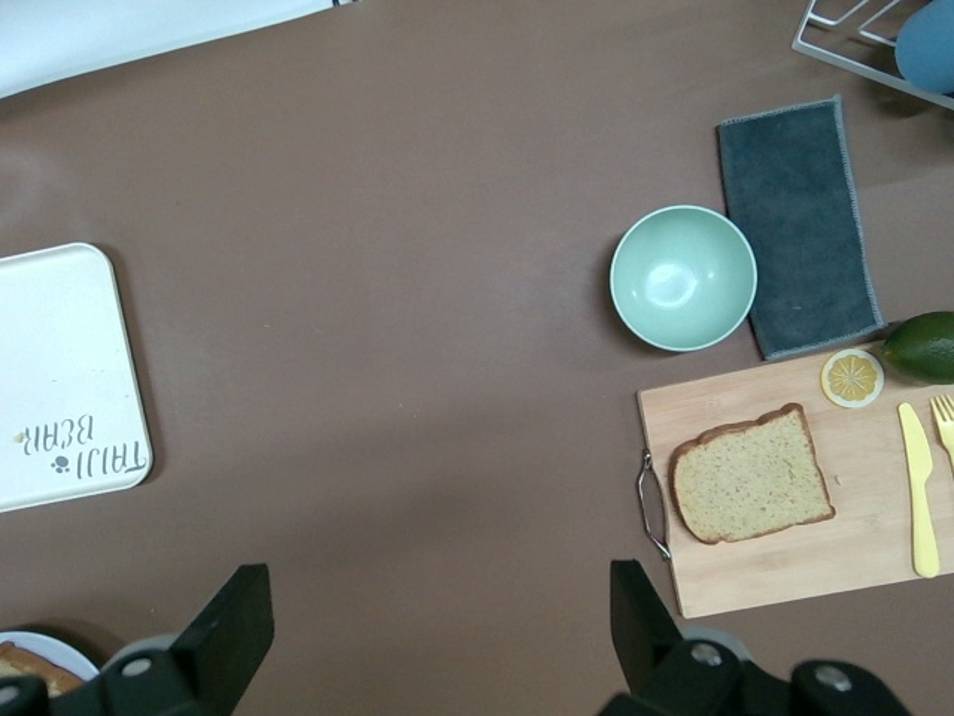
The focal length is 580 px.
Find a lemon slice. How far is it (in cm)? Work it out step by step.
Location: (853, 376)
Opposite edges: (822, 378), (883, 378)
Size in pixels = 883 - 822 = 61 px
Actual size: about 5.8 cm
Depth = focal length * actual size / size in pixels = 580 * 5.8 / 61 = 55.1 cm
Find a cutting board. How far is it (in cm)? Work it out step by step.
Location: (856, 551)
Opposite edges: (786, 361), (825, 592)
Size in pixels = sqrt((825 - 786)^2 + (592 - 361)^2) = 234 px
Actual size: about 23.5 cm
Depth = focal length * actual size / size in pixels = 580 * 23.5 / 234 = 58.2 cm
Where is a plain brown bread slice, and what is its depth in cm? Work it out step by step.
Location: (747, 481)
Opposite edges: (674, 502), (815, 459)
Size in pixels = sqrt((815 - 674)^2 + (502 - 459)^2) = 147 px
Actual size: about 14.1 cm
Depth = focal length * actual size / size in pixels = 580 * 14.1 / 147 = 55.6 cm
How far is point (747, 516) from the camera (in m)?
0.558
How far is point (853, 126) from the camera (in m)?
0.564
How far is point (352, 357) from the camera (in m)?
0.599
